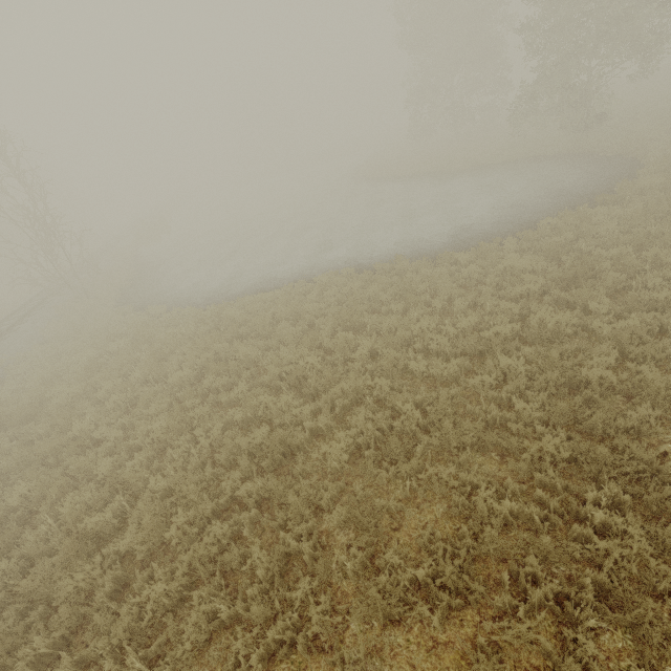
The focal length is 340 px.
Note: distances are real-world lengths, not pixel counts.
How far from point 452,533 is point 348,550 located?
5.02 feet

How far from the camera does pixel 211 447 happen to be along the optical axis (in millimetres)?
7520

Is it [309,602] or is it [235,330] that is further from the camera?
[235,330]

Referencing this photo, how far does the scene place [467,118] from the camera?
31031 mm

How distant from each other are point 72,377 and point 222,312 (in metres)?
5.67

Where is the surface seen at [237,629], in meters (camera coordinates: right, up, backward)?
(-1.23, -3.70, -4.23)

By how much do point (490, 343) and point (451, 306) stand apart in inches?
95.0

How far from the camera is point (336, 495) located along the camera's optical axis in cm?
567

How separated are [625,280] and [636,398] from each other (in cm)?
483

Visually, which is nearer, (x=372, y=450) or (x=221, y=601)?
(x=221, y=601)

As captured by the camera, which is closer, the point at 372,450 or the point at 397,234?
the point at 372,450

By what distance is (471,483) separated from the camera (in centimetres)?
518

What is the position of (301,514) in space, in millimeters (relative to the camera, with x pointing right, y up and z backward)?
(-553, -2901, -5445)

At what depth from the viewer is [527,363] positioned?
23.2 feet

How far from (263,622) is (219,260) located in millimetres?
19987

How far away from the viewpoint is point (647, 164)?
1380 cm

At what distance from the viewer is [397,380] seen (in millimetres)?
7434

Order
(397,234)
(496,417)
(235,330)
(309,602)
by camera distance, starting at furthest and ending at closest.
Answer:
(397,234), (235,330), (496,417), (309,602)

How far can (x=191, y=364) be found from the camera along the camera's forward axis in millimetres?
10195

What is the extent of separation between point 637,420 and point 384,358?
4571 millimetres

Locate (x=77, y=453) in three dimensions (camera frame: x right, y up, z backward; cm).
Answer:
(-642, -293, -834)

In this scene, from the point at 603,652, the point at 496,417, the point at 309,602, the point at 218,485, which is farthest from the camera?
the point at 218,485

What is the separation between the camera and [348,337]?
8.95 m
